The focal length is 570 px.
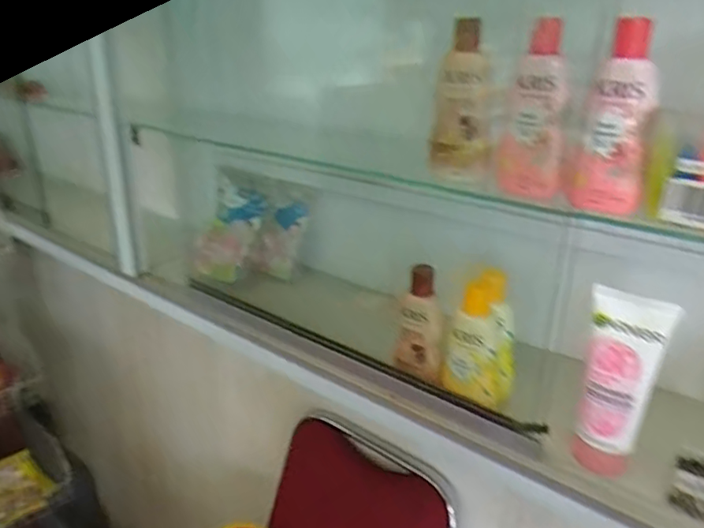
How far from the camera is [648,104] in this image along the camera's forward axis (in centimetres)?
38.4

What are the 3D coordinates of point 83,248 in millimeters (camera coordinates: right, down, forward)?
(-479, -28, 1011)

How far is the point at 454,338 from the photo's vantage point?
0.509 meters

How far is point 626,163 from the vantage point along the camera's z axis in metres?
0.404

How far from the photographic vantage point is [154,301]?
2.634 ft

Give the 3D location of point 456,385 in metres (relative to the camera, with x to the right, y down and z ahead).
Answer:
(0.097, 0.112, 0.523)

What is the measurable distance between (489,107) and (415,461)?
613 mm

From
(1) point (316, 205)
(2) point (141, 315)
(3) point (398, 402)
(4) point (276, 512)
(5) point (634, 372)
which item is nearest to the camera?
(5) point (634, 372)

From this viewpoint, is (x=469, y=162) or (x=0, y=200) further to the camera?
(x=0, y=200)

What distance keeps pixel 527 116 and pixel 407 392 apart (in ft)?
0.900

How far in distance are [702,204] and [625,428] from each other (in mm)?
182

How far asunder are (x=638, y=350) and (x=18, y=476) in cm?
141.5

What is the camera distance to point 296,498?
1.042 metres

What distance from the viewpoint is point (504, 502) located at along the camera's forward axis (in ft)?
2.562

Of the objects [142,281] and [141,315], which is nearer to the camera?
[142,281]

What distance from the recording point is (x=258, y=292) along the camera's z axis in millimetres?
805

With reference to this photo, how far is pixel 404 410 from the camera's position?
558mm

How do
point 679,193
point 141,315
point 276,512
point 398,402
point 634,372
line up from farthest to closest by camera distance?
point 141,315 → point 276,512 → point 398,402 → point 634,372 → point 679,193

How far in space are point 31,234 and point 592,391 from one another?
3.264 ft

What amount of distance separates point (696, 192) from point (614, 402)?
0.169 m

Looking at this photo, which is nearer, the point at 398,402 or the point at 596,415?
the point at 596,415

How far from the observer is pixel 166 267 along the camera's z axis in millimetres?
893

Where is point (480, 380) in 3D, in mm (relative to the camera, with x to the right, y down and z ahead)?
(116, 104, 509)
